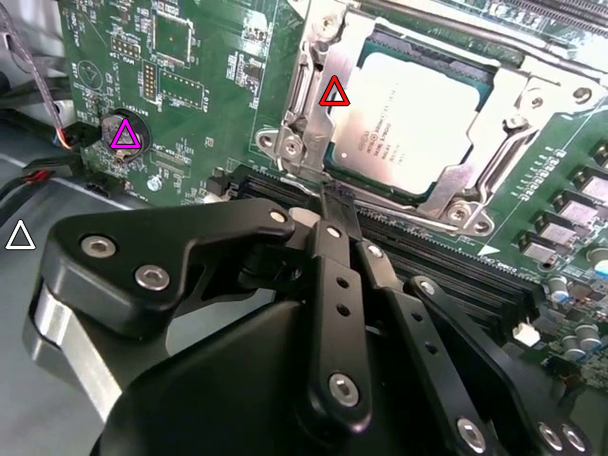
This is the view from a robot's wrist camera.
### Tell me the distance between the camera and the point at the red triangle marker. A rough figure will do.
13 centimetres

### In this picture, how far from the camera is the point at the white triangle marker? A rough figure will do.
17 centimetres

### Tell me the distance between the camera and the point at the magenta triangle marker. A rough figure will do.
17 centimetres

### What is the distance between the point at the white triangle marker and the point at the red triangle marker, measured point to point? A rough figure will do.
15 centimetres

